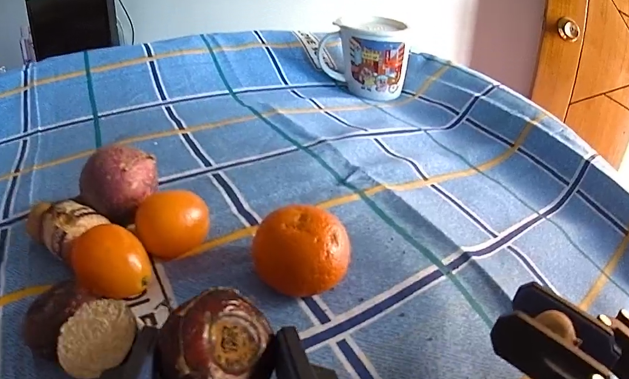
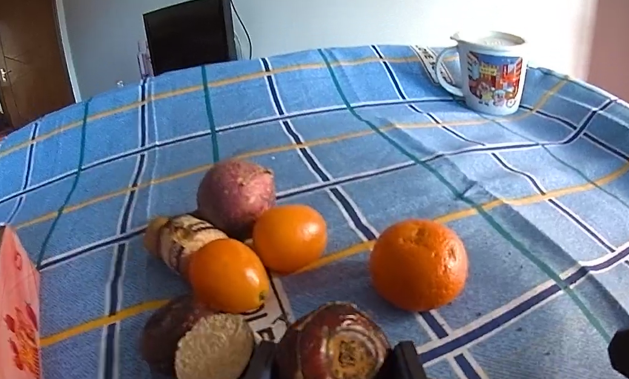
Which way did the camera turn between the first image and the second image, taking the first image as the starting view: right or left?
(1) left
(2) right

(1) left

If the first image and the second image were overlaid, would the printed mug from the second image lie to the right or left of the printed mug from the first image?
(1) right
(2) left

(1) right

